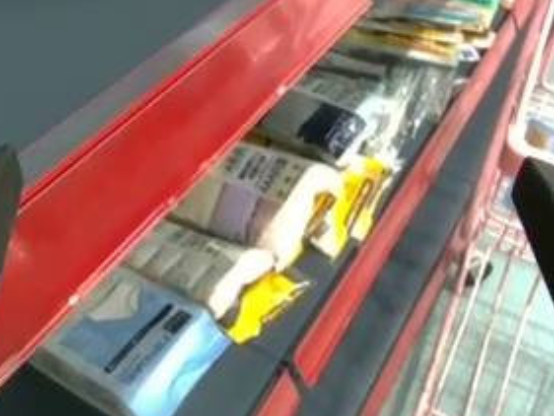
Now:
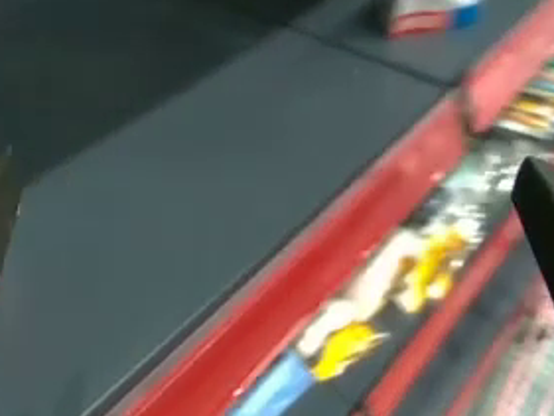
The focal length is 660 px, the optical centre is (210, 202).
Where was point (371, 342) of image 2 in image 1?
[292, 292]
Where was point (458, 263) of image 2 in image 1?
[379, 197]
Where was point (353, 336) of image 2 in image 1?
[271, 288]
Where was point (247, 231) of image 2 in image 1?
[73, 80]
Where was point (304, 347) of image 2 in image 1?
[215, 306]
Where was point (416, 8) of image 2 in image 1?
out of view
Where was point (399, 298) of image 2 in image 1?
[319, 241]
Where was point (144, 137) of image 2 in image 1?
out of view
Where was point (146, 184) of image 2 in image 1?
out of view
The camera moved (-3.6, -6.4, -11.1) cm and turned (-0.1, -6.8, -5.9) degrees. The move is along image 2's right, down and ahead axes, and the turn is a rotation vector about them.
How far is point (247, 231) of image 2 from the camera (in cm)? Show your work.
Same point in image 1: (73, 80)
Lens distortion: small
Corrected for the turn = (73, 80) rotated by (0.1, 6.8, 5.9) degrees = (166, 72)
Shift in y = 72 − 231 = -159 px
Pixels from centre = 72 − 202 = -130 px
Depth = (focal length × move down − pixels from centre × move ahead) ÷ shift = (660 × (-6.4) − (-130) × (-11.1)) ÷ (-159) = (-4224 − 1443) ÷ (-159) = -5667 ÷ (-159) = 35.6 cm
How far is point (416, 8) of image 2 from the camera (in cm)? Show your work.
Same point in image 1: out of view, so can't triangulate
Depth by eye ≈ 49.0 cm
